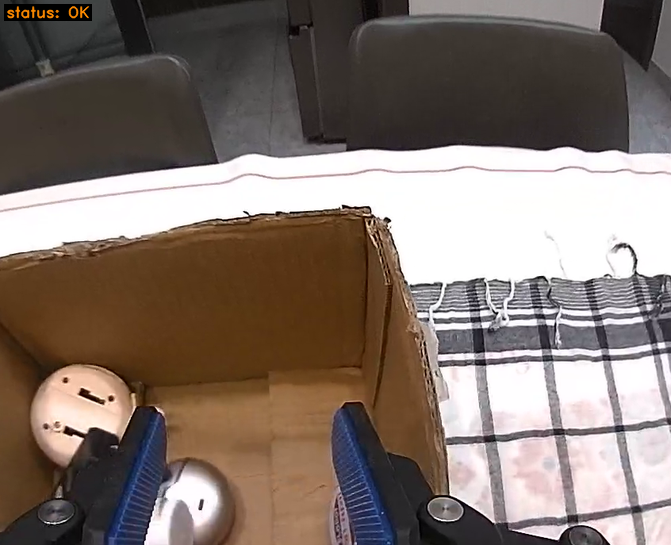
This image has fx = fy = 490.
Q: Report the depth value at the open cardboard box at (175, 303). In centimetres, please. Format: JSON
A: {"result_cm": 25.4}
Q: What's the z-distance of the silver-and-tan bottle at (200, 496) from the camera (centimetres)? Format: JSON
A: {"result_cm": 25.1}
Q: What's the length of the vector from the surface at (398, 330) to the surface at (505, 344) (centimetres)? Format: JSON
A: {"result_cm": 17.6}
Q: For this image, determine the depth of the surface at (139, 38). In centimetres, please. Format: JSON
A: {"result_cm": 122.2}
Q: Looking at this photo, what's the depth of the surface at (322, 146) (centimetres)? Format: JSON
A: {"result_cm": 173.8}
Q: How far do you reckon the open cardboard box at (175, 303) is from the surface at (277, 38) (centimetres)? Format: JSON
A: {"result_cm": 255.3}
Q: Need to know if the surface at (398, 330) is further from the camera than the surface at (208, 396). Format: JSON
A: {"result": false}
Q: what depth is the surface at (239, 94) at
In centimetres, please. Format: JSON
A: {"result_cm": 204.4}
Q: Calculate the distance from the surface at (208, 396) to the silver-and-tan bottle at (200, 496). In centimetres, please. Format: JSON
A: {"result_cm": 8.1}
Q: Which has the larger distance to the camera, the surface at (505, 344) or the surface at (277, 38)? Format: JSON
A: {"result": "surface at (277, 38)"}
